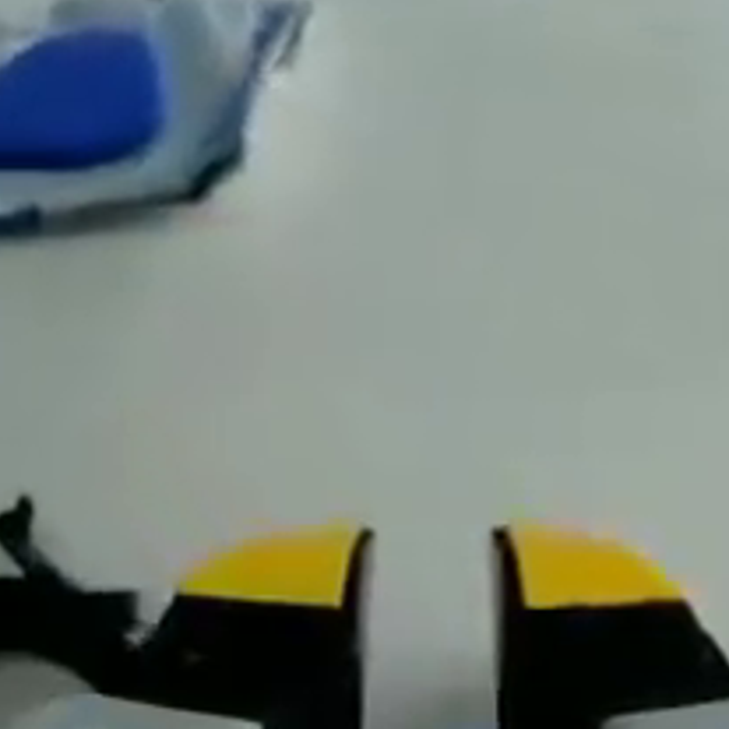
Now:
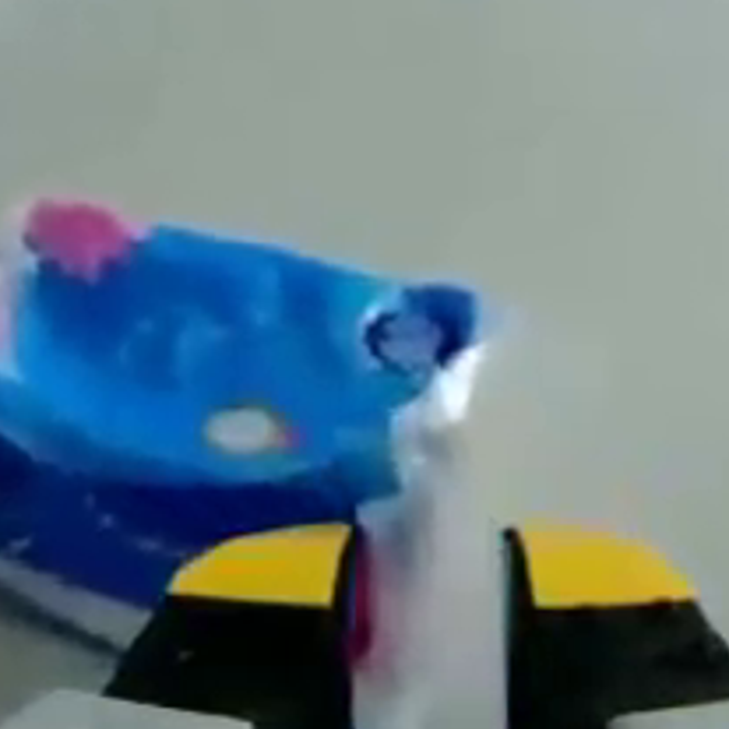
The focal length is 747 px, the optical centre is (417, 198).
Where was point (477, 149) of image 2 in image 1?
out of view
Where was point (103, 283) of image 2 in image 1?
out of view
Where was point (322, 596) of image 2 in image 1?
on the gripper
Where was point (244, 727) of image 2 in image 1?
on the gripper
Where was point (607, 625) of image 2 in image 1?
on the gripper
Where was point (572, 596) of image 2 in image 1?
on the gripper
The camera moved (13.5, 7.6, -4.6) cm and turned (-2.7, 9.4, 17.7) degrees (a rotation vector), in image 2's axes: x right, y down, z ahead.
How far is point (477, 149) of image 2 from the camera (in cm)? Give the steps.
In image 1: out of view, so can't triangulate
Depth by eye ≈ 20.0 cm
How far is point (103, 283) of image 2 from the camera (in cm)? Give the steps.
In image 1: out of view, so can't triangulate
Depth by eye ≈ 17.3 cm
